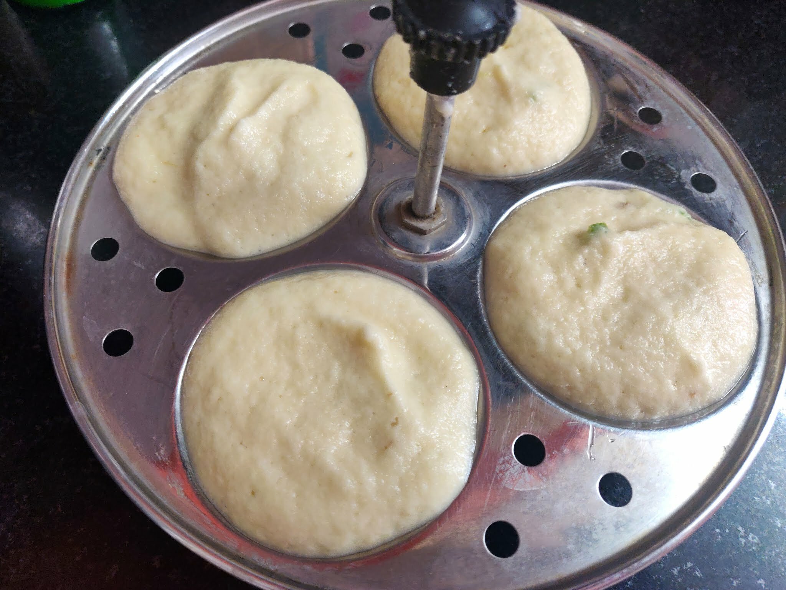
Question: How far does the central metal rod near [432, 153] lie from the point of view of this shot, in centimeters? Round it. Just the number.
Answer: 18

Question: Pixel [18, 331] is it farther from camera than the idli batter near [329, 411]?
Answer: yes

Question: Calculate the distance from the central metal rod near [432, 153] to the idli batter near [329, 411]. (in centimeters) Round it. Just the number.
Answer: 7

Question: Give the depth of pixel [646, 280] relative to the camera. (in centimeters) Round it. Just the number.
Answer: 19

